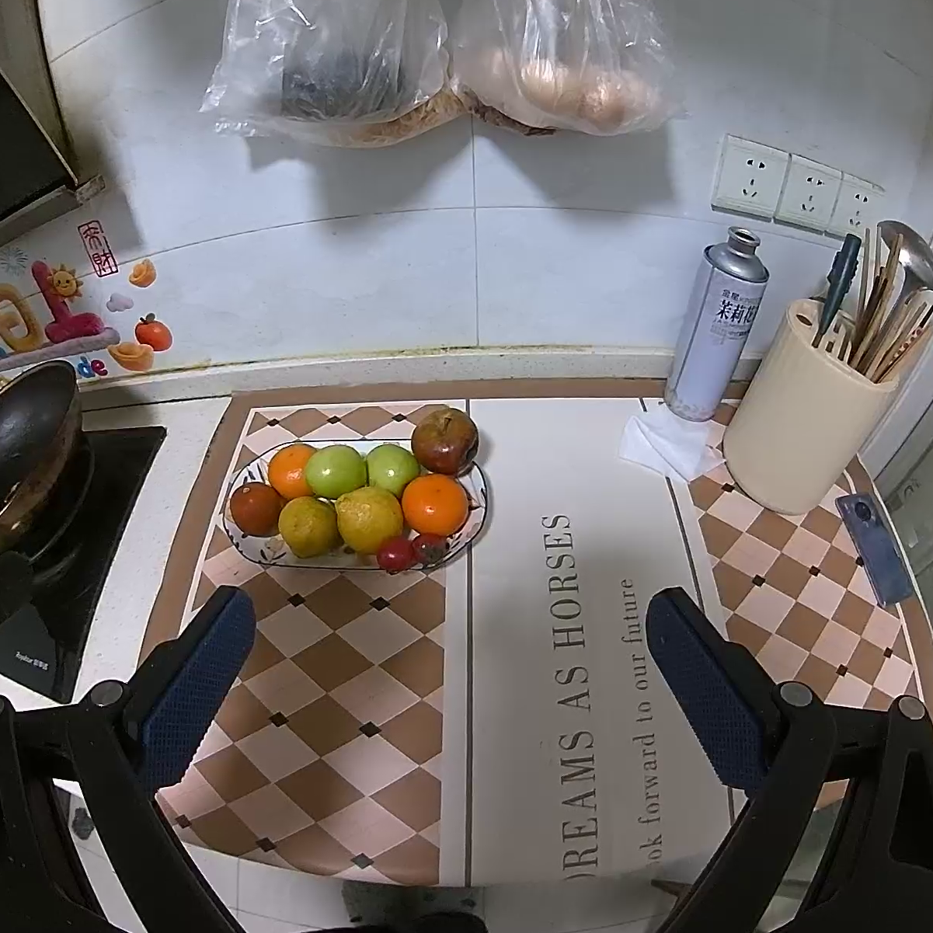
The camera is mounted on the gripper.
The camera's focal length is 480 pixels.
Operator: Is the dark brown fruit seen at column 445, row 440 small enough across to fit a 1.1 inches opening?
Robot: no
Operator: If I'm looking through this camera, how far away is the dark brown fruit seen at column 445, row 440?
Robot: 0.440 meters
